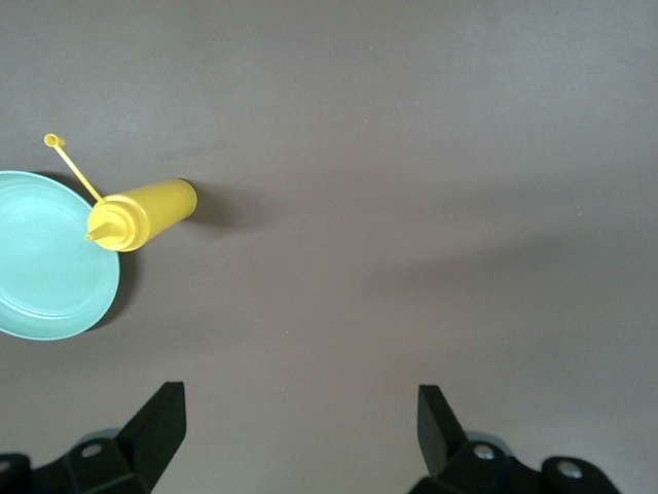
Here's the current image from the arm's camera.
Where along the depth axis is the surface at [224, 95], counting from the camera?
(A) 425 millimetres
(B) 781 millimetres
A
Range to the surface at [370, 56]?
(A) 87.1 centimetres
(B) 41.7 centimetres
B
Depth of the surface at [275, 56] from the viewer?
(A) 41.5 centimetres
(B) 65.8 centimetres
A
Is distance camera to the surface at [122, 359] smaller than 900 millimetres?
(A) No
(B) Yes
B
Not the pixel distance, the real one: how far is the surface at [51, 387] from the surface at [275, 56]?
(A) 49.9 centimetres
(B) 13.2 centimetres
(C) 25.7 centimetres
A
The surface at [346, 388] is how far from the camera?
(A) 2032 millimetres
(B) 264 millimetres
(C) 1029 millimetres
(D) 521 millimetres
D
